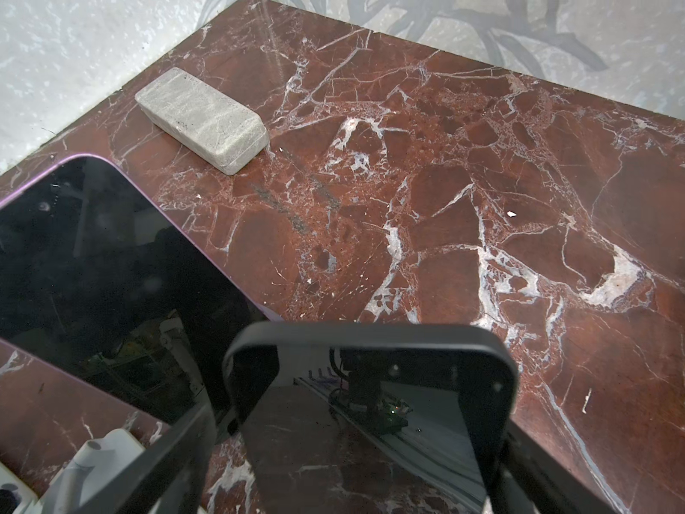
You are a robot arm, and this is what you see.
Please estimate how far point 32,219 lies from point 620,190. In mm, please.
419

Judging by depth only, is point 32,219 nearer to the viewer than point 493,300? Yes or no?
Yes.

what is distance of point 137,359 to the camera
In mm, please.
134

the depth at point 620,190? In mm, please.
274

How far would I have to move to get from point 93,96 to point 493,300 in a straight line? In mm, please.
584

